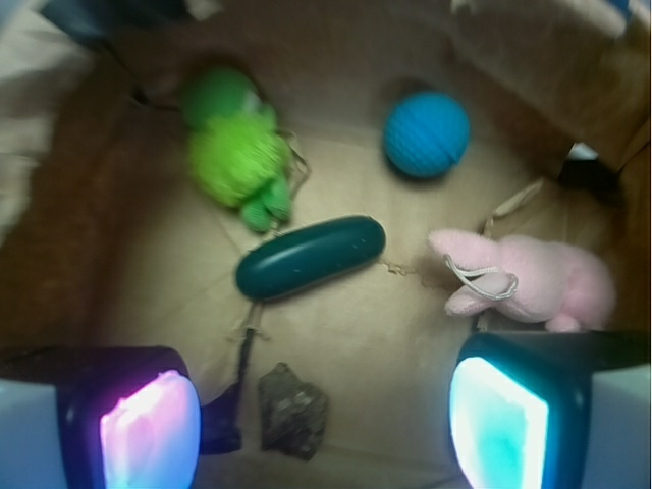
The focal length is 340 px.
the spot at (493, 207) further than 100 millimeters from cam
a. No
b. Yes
b. Yes
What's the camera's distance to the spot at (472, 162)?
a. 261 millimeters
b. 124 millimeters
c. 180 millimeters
c. 180 millimeters
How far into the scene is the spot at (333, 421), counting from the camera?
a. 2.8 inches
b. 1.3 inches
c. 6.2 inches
c. 6.2 inches
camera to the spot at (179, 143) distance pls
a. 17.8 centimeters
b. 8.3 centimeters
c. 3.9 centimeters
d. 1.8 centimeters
a. 17.8 centimeters
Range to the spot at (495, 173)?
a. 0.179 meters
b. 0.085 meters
a. 0.179 meters
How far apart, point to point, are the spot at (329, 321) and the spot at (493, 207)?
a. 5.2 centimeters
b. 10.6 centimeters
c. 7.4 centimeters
b. 10.6 centimeters
